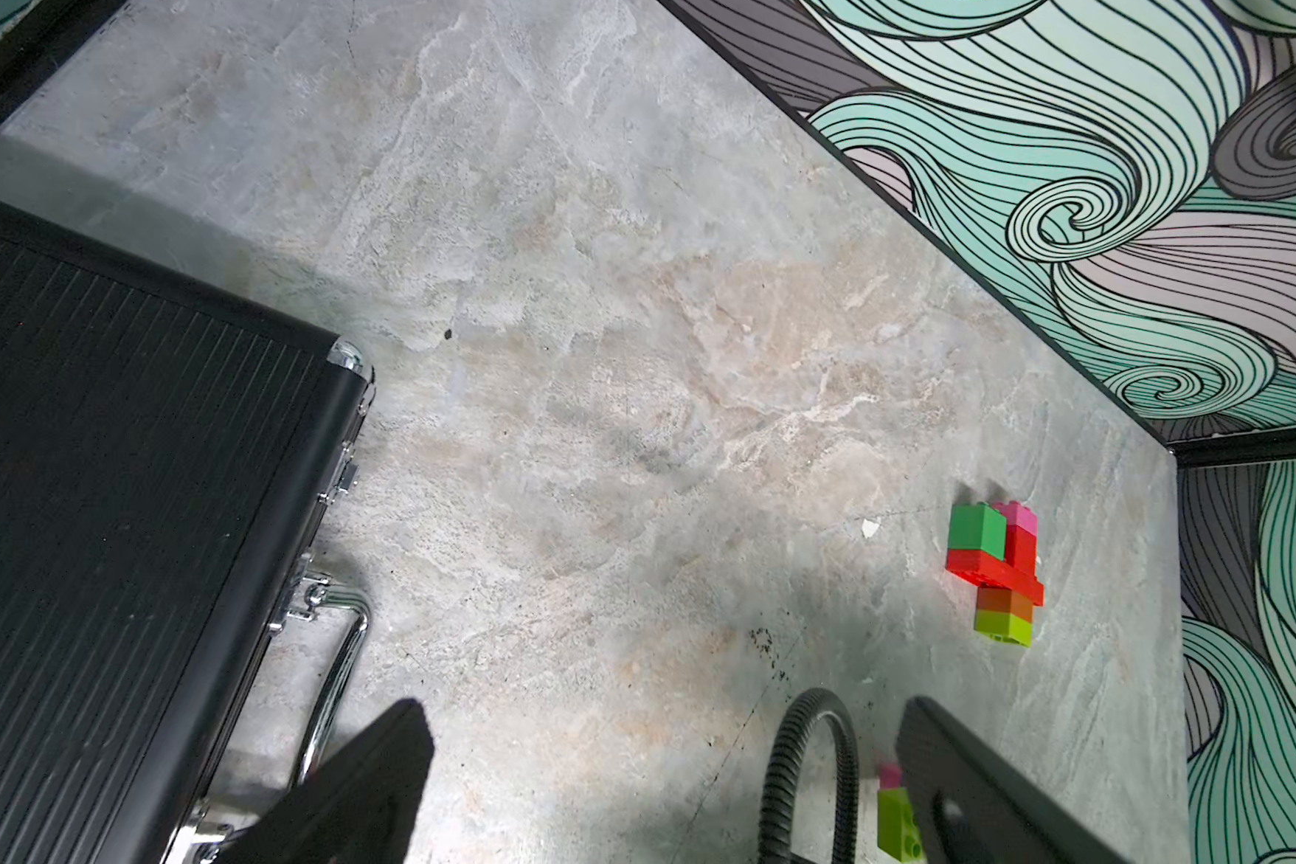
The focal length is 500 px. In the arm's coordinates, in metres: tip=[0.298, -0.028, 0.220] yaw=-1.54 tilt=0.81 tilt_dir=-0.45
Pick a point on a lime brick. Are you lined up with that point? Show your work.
Lime brick: at (895, 820)
Spot straight below the gripper: (499, 605)
Offset right in the image ≈ 0.255 m
Offset up in the image ≈ -0.135 m
Image right, in the arm's axes = (cos(yaw), sin(yaw)) = (cos(-1.54), sin(-1.54)) = (0.031, -1.000)
Image up, in the arm's axes = (-sin(yaw), cos(yaw)) = (1.000, 0.031)
Move = offset right × image right + offset up × image up = 0.255 × (0.031, -1.000) + (-0.135) × (1.000, 0.031) = (-0.127, -0.259) m
Target = tip + move = (0.298, -0.028) + (-0.127, -0.259) = (0.171, -0.287) m
Length of the move = √((-0.127)² + (-0.259)²) = 0.288 m
Lined up (within 0.02 m)? 0.288 ≥ 0.02, so no
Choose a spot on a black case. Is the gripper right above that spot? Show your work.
Black case: at (120, 477)
Spot straight below the gripper: (499, 605)
Offset right in the image ≈ -0.144 m
Offset up in the image ≈ 0.052 m
Image right, in the arm's axes = (cos(yaw), sin(yaw)) = (cos(-1.54), sin(-1.54)) = (0.031, -1.000)
Image up, in the arm's axes = (-sin(yaw), cos(yaw)) = (1.000, 0.031)
Move = offset right × image right + offset up × image up = -0.144 × (0.031, -1.000) + 0.052 × (1.000, 0.031) = (0.048, 0.146) m
Target = tip + move = (0.298, -0.028) + (0.048, 0.146) = (0.346, 0.118) m
Length of the move = √(0.048² + 0.146²) = 0.154 m
Lined up (within 0.02 m)? 0.154 ≥ 0.02, so no
